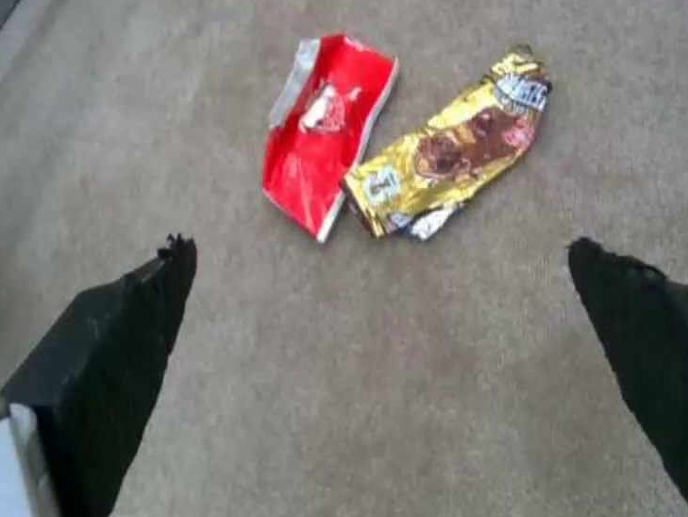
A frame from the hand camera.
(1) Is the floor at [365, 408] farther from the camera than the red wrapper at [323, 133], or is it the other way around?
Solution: The red wrapper
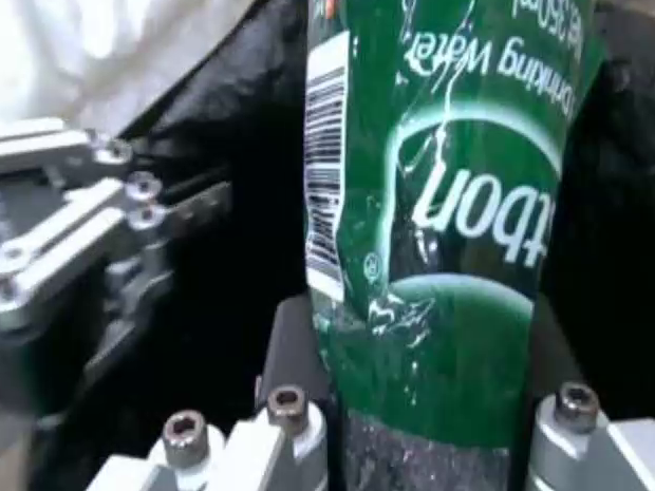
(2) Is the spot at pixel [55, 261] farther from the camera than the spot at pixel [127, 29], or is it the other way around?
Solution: The spot at pixel [127, 29]
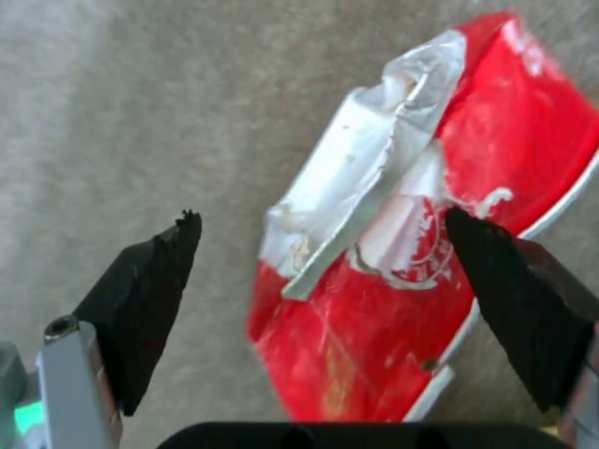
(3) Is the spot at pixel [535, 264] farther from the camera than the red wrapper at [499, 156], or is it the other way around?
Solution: The red wrapper at [499, 156]
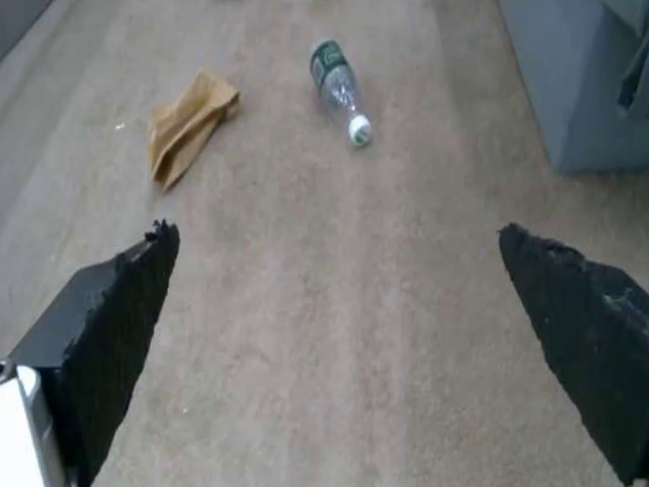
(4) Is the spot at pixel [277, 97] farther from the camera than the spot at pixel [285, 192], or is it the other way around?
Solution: The spot at pixel [277, 97]
